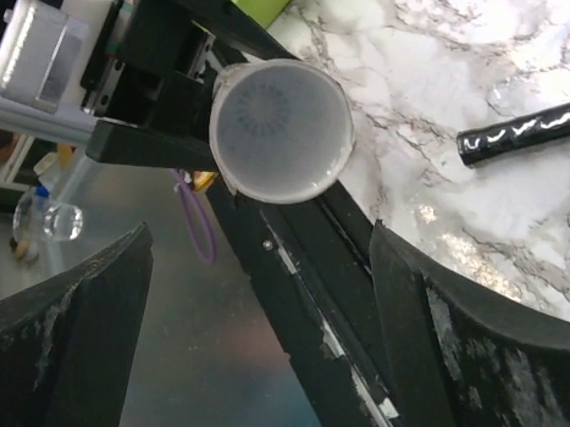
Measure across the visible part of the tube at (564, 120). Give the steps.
True size ≈ 2.1 cm
Edge pixels: (560, 106), (569, 136)
Size in pixels = √((569 − 560)² + (136 − 106)²) = 31 px
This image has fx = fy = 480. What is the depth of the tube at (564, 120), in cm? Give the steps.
Distance from the camera = focal length × true size ÷ size in pixels = 480 × 2.1 ÷ 31 = 32.5 cm
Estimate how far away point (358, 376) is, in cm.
42.5
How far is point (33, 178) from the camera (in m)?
2.713
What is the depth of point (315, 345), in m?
0.464
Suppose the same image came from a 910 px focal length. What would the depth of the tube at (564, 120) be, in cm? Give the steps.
Distance from the camera = focal length × true size ÷ size in pixels = 910 × 2.1 ÷ 31 = 61.6 cm
